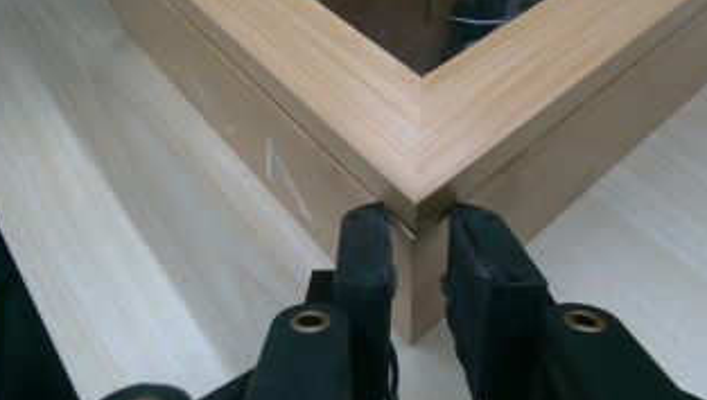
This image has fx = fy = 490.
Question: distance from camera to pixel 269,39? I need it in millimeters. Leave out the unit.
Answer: 104

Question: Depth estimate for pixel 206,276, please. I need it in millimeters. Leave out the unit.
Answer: 185

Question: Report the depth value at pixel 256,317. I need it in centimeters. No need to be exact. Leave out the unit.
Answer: 17

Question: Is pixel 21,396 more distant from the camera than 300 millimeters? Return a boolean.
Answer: false

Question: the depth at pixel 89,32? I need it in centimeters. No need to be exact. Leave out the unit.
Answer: 27

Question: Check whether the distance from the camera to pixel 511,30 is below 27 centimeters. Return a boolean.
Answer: true

